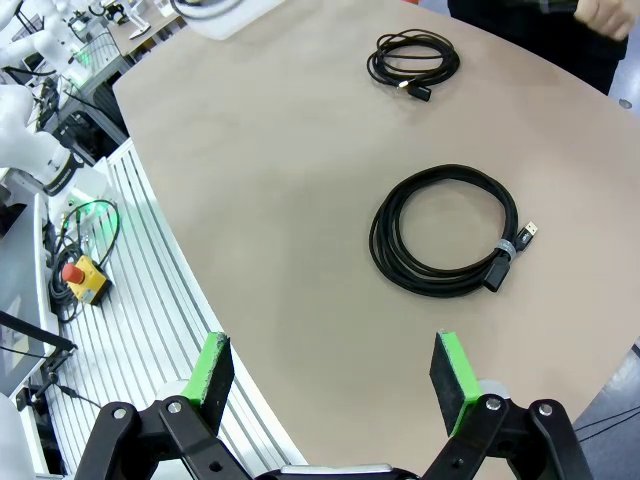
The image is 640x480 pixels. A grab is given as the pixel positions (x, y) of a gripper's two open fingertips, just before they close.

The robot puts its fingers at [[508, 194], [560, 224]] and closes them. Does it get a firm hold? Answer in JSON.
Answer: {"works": false, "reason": "finger_hits_object"}

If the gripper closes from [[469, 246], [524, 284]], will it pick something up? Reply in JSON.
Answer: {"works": true}

